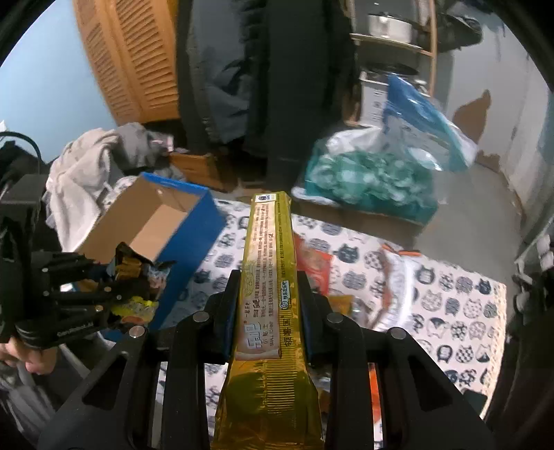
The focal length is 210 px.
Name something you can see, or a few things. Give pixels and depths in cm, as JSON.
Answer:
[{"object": "long gold packet", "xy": [270, 277], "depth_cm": 10.5}]

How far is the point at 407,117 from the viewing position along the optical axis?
1.026 feet

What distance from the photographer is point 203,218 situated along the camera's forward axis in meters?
0.368

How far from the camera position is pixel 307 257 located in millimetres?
288

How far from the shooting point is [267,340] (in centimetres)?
7.8

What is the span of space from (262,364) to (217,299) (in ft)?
0.125

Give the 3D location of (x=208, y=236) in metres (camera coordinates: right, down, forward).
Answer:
(-0.114, 0.024, 0.401)

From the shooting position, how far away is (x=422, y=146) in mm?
320

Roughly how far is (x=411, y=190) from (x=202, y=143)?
25.90 inches

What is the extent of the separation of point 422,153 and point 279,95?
32.3 centimetres

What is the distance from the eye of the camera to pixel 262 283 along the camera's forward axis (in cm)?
10.3

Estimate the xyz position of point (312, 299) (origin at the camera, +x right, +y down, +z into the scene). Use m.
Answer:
(0.020, 0.035, 0.093)

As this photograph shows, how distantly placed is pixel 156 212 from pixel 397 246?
56.4 centimetres

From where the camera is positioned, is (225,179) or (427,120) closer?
(427,120)

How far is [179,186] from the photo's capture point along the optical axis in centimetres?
39.3

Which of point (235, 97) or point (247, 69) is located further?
point (235, 97)

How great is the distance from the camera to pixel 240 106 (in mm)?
580

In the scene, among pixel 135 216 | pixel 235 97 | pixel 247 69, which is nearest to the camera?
pixel 135 216
